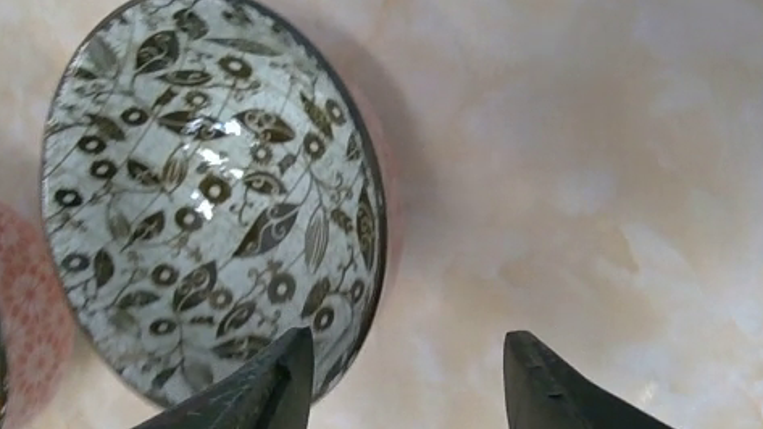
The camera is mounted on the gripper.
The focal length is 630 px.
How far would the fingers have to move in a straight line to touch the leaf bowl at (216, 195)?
Distance is 10.3 centimeters.

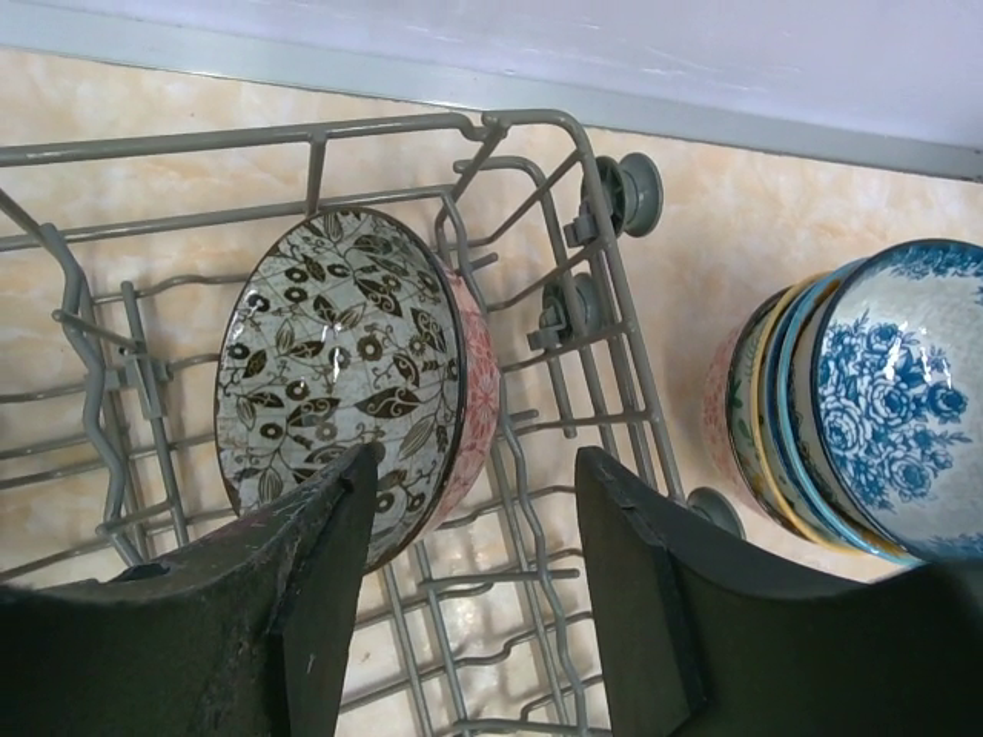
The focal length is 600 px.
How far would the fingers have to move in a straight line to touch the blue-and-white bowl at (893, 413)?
Distance is 21.1 centimeters.

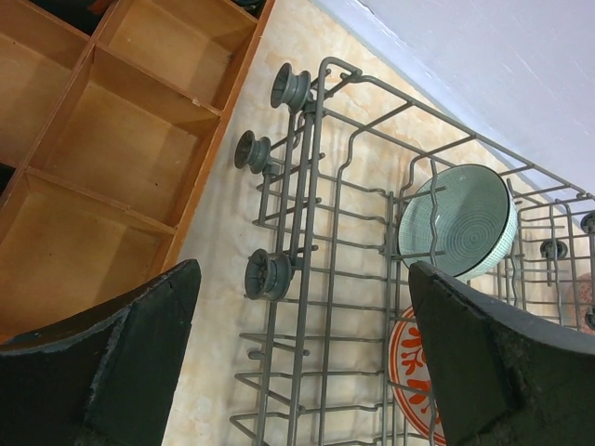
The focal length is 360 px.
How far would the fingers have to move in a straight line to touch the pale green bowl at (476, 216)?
Distance is 24.4 centimeters.

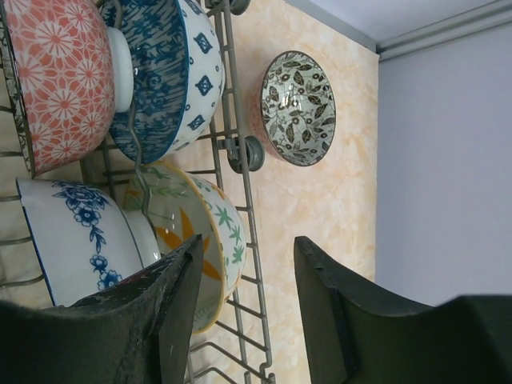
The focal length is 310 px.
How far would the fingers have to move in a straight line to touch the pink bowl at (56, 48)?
Distance is 11.7 centimeters.

